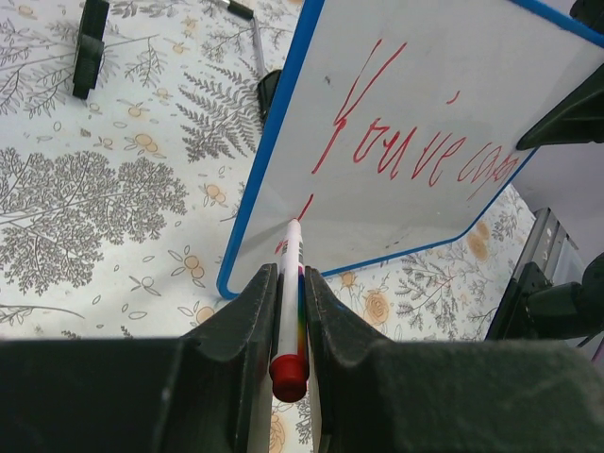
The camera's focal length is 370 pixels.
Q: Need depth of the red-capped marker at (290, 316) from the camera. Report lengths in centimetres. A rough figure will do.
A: The camera is 11 cm from the red-capped marker at (290, 316).
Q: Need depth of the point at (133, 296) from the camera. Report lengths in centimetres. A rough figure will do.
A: The camera is 21 cm from the point at (133, 296).
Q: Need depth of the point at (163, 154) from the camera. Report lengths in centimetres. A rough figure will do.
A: The camera is 27 cm from the point at (163, 154).
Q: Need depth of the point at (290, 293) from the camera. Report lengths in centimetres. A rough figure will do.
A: The camera is 12 cm from the point at (290, 293).
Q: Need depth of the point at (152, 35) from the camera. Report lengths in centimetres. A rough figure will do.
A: The camera is 31 cm from the point at (152, 35).
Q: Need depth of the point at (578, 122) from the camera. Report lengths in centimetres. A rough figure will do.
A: The camera is 31 cm from the point at (578, 122).
